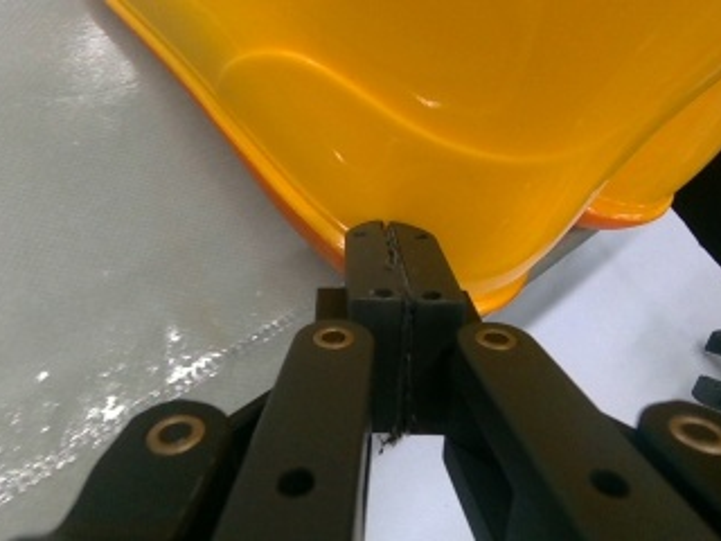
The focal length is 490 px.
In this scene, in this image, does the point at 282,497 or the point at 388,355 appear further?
the point at 388,355

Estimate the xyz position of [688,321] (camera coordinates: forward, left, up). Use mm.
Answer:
(432, -290, -45)

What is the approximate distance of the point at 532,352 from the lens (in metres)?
0.075

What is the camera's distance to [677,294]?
44.0cm

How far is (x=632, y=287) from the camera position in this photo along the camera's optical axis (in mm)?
425

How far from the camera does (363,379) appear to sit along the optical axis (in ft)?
0.222

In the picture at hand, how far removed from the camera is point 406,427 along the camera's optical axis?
0.296 ft

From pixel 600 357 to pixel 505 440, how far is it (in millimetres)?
368

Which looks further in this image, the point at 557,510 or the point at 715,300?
the point at 715,300

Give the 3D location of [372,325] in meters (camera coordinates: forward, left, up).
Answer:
(0.087, -0.002, -0.010)

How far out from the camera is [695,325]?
0.432 m

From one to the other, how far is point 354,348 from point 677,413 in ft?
0.144

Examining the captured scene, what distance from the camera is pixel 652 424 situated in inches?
2.38

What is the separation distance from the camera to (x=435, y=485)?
0.992ft

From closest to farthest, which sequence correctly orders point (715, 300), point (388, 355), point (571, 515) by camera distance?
point (571, 515) → point (388, 355) → point (715, 300)

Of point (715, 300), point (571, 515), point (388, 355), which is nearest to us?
point (571, 515)

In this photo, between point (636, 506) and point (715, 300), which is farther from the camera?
point (715, 300)

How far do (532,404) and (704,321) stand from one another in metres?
0.473

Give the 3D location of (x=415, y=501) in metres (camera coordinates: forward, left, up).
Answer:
(0.295, -0.033, -0.140)

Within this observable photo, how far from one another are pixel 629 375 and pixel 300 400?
1.299 feet

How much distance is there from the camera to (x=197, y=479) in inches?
2.10

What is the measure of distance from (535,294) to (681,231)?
0.207 metres
